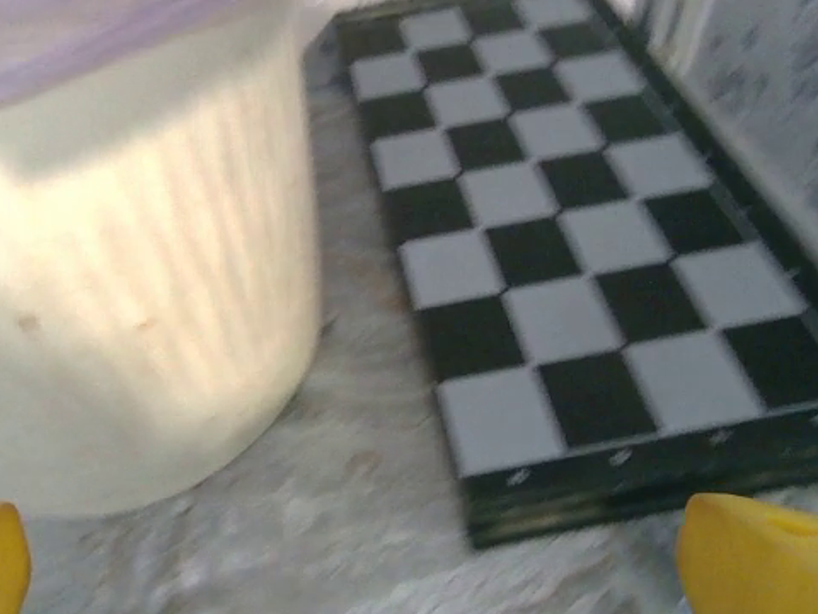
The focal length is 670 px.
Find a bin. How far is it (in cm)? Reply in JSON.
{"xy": [53, 263], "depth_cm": 16.4}
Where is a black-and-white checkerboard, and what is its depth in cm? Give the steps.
Position in the image: (600, 246)
Endpoints: (408, 287), (754, 191)
Span in the image = sqrt((754 - 408)^2 + (287 - 191)^2) = 359 px
Physical span: about 17.7 cm
Distance = focal length * physical span / span in the image = 670 * 17.7 / 359 = 33.0 cm
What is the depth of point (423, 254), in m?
0.32
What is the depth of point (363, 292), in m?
0.36
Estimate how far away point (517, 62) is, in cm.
40.5
